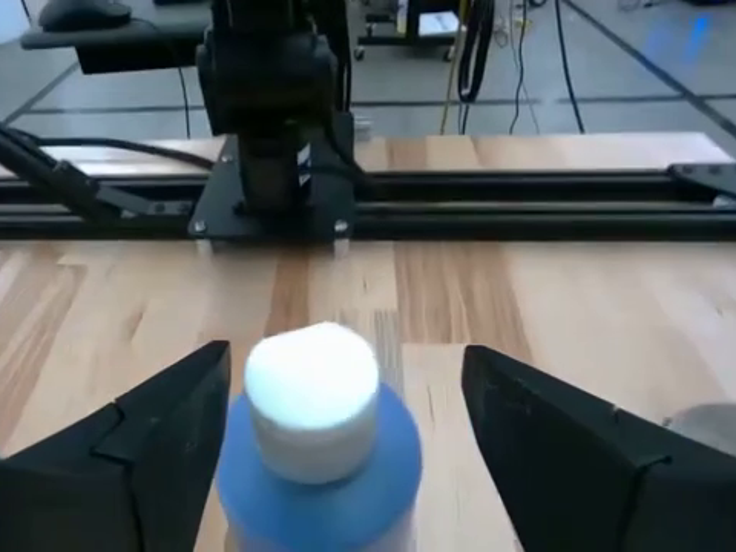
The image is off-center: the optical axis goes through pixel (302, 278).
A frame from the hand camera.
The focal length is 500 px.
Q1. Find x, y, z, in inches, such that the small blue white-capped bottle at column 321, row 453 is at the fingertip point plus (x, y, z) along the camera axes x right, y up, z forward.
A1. (-0.3, -0.6, -0.7)

